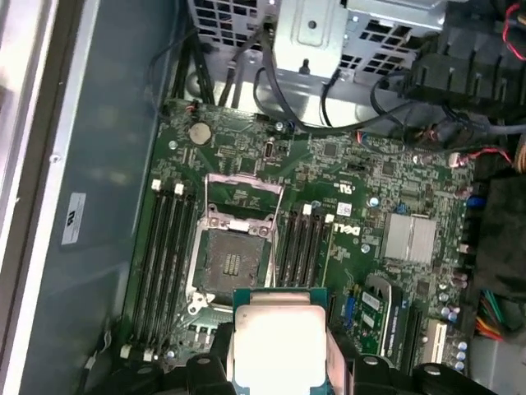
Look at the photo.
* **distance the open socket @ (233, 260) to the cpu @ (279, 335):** 15.4 centimetres.
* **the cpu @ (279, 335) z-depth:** 15.0 centimetres.
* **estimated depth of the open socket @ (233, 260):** 30.0 centimetres.
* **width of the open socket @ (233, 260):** 7.5 centimetres.
